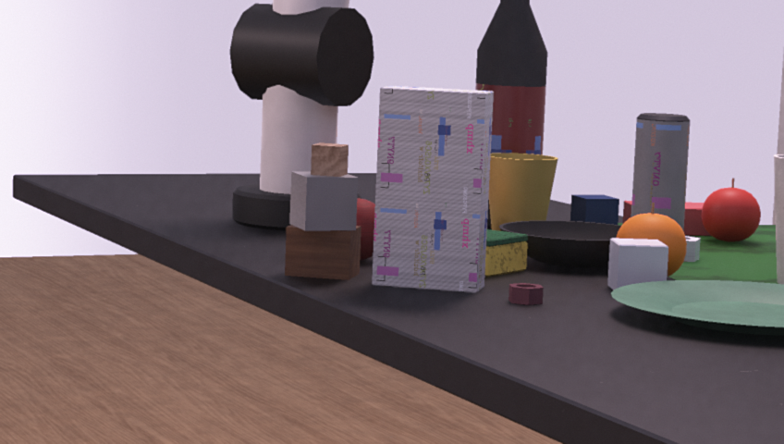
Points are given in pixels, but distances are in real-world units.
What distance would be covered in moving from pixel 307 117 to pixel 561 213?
0.387 meters

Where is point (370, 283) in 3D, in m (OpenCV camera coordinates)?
(-0.018, 0.052, 1.681)

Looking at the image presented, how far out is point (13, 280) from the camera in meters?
5.756

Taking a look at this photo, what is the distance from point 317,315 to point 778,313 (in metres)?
0.370

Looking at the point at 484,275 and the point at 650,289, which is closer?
the point at 650,289

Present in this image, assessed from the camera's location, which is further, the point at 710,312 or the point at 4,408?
the point at 4,408

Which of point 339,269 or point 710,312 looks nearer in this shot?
point 710,312

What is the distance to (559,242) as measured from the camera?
70.51 inches

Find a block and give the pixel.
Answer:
(324,202)

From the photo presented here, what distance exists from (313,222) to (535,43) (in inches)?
20.17

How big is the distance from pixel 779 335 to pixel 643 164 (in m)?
0.481

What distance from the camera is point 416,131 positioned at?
64.83 inches

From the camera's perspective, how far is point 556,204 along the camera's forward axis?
7.717 feet

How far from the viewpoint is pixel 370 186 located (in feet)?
8.120

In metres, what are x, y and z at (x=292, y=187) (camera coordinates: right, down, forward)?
(-0.086, -0.030, 1.714)

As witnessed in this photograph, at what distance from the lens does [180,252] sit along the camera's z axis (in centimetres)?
188.7

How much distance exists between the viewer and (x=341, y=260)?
5.556 feet

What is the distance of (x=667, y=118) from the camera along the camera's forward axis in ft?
6.398
